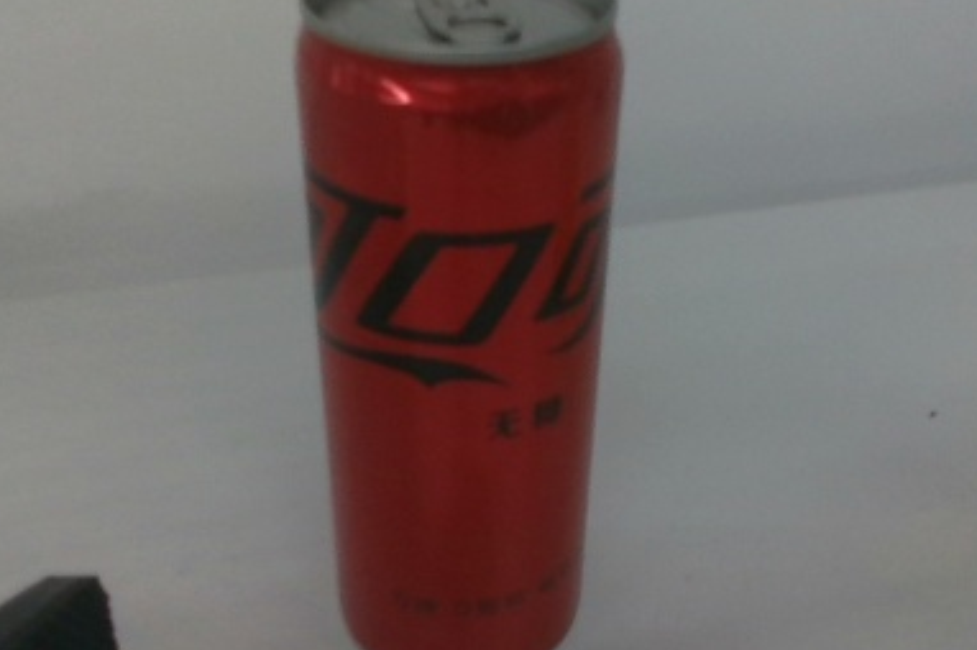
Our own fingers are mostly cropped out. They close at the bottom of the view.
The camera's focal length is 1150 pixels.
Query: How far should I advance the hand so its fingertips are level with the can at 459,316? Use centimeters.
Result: 8.9
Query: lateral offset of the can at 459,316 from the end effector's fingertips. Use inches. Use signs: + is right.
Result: -0.6
